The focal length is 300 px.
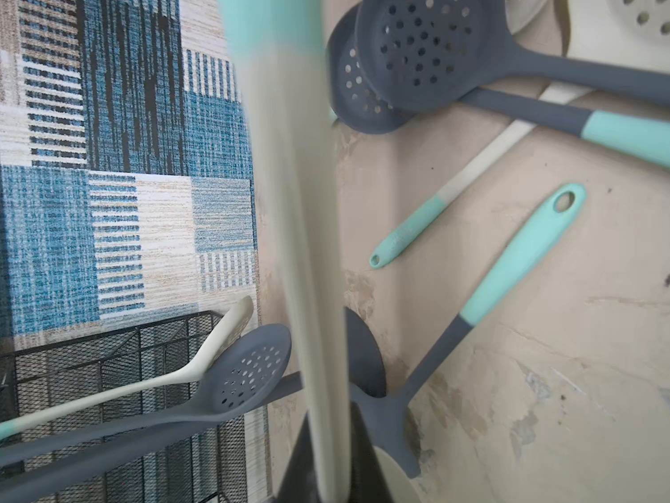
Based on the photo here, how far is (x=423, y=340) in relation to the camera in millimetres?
294

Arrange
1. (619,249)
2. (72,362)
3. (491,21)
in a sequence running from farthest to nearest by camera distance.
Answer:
(72,362) → (491,21) → (619,249)

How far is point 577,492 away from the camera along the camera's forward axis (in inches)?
8.15

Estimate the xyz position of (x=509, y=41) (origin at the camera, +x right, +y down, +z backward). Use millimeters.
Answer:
(114, -129, -193)

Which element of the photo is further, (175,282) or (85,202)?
(175,282)

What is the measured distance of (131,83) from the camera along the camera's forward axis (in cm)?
47.2

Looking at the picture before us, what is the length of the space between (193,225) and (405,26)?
454mm

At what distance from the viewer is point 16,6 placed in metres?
0.391

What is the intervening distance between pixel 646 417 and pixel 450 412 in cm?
13.5

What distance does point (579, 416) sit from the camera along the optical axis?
0.659 feet

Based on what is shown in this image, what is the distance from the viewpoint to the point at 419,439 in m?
0.309

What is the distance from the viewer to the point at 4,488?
0.198 m

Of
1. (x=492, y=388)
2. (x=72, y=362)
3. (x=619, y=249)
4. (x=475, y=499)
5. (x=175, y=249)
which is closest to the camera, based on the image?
(x=619, y=249)

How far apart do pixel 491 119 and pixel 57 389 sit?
60.3 centimetres

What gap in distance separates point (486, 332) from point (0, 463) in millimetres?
349

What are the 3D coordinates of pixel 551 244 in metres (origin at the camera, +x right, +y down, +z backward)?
(0.142, -0.005, -0.197)

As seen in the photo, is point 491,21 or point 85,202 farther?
point 85,202

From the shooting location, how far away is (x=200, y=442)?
541mm

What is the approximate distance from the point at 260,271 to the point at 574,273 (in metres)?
0.477

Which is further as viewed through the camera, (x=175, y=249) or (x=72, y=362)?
(x=175, y=249)

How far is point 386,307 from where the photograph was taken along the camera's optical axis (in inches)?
12.97

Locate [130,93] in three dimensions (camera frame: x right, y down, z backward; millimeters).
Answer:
(-327, -236, -473)

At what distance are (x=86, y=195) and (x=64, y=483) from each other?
372 millimetres
